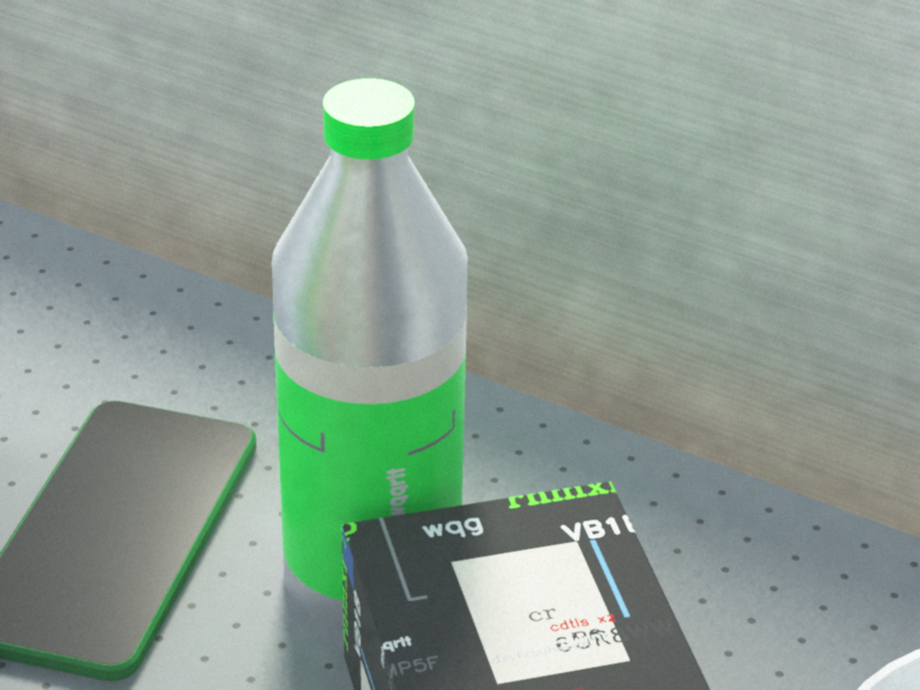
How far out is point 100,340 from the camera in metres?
1.012

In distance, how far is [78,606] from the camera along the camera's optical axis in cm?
86.7

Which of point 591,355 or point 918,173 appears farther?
point 591,355

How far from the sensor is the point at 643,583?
0.797 m

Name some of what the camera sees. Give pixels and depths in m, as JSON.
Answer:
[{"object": "bottle", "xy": [365, 343], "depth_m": 0.789}]

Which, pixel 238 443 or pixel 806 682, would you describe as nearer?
pixel 806 682

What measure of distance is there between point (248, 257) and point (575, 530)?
36.3 cm

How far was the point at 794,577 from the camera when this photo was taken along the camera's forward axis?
899 mm

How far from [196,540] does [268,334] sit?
0.145 meters

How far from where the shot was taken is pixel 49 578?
0.879 meters

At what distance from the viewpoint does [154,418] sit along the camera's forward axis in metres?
0.957

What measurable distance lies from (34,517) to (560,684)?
0.252 m

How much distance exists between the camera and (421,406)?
812mm

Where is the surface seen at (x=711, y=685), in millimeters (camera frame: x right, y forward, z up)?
(92, 851, -124)

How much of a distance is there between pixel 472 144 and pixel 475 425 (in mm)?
133

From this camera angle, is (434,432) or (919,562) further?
(919,562)

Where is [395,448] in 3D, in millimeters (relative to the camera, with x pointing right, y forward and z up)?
(-23, 818, -36)

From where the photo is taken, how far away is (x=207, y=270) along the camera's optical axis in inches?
45.45
